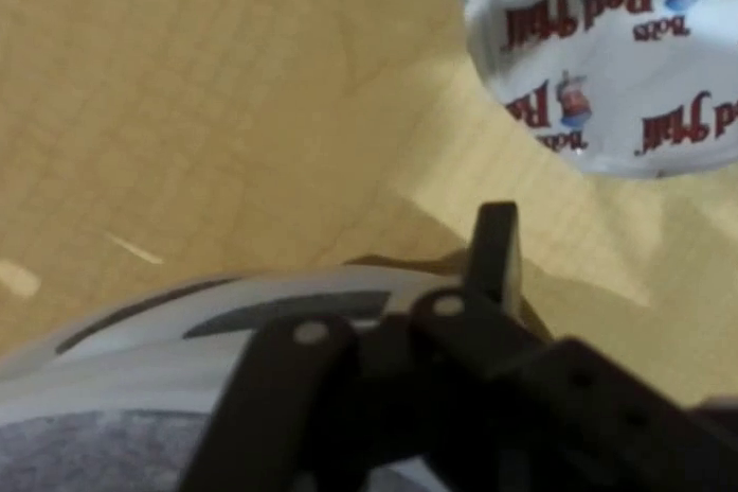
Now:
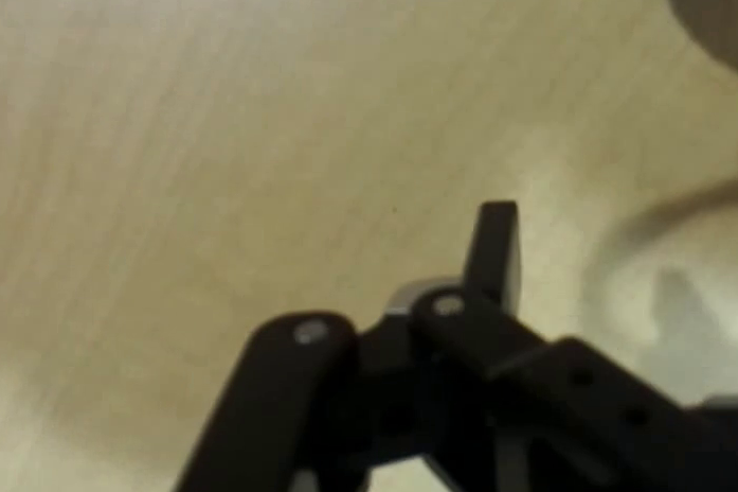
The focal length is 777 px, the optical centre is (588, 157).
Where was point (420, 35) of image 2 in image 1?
out of view
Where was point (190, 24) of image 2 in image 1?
out of view
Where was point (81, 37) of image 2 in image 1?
out of view
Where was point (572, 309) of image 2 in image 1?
out of view
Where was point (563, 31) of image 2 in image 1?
out of view
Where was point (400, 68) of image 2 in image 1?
out of view
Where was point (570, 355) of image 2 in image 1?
on the gripper
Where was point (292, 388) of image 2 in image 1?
on the gripper
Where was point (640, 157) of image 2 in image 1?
out of view
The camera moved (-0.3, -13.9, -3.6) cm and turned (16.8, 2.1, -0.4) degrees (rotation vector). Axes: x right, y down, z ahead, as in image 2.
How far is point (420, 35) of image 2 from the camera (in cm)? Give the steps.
Match in image 1: out of view, so can't triangulate
Depth by eye ≈ 25.3 cm
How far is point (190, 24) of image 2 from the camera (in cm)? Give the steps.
Match in image 1: out of view, so can't triangulate
Depth by eye ≈ 24.6 cm
